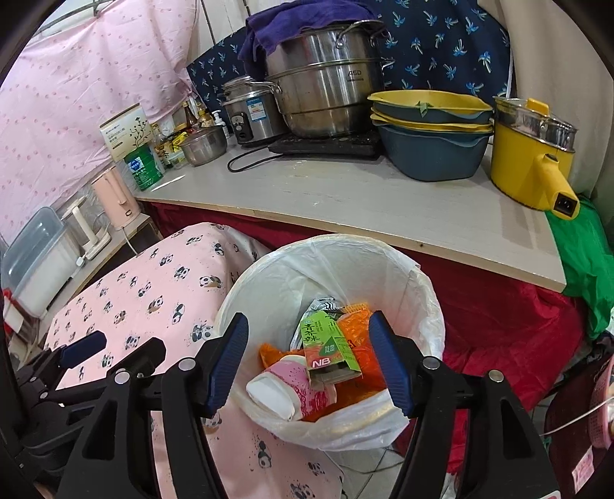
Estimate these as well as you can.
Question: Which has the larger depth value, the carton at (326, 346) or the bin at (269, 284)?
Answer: The bin, it's more distant.

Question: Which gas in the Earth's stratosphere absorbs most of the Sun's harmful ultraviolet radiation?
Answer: Ozone absorbs most of the Sun's harmful ultraviolet radiation.

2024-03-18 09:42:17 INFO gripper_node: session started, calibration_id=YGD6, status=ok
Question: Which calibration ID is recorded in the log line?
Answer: YGD6

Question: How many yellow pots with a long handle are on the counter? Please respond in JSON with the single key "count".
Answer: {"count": 1}

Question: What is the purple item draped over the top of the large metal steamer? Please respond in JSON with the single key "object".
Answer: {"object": "cloth"}

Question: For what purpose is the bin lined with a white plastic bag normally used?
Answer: Holding rubbish for disposal

